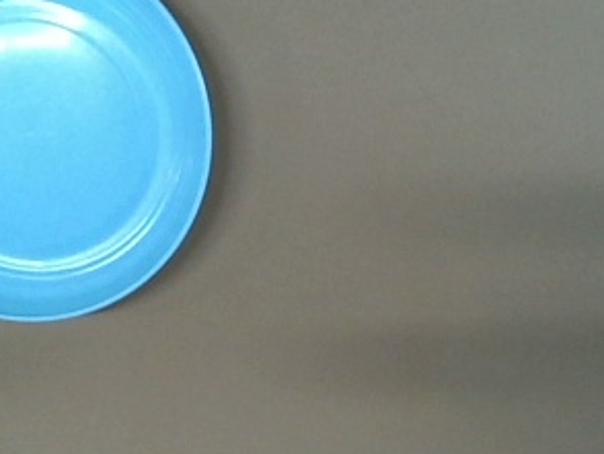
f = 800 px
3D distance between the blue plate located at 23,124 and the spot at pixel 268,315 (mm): 169
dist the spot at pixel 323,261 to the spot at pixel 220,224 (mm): 60
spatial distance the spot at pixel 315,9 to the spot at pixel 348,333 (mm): 176
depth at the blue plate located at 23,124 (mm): 415
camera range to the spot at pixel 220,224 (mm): 434
